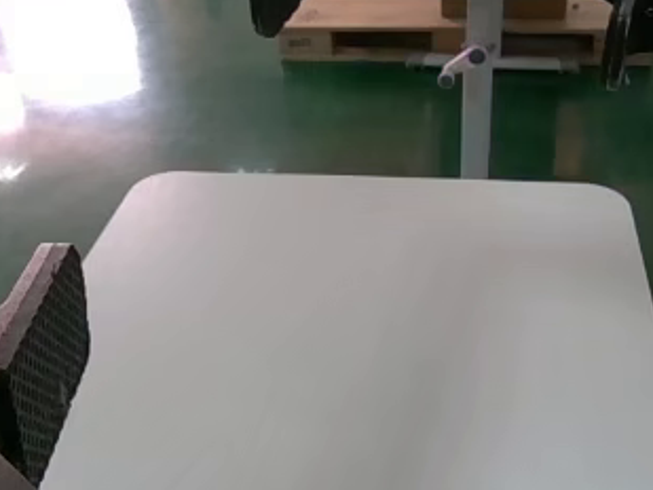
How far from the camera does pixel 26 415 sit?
0.12 meters

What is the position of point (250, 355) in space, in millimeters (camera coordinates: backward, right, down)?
(-739, -62, 88)

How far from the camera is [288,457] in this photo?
2.164 ft

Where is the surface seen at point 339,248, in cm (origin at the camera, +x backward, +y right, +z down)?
(-85.2, 1.1, 0.2)

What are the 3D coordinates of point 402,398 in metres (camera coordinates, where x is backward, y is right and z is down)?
(-0.707, 0.057, 0.116)

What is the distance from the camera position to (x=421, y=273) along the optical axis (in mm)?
827

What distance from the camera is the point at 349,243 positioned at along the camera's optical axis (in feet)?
2.81

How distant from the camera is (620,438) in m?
0.68

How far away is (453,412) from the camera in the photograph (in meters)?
0.70

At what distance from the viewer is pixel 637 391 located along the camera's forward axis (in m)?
0.72

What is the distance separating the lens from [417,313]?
0.79m

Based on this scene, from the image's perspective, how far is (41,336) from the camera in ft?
0.44
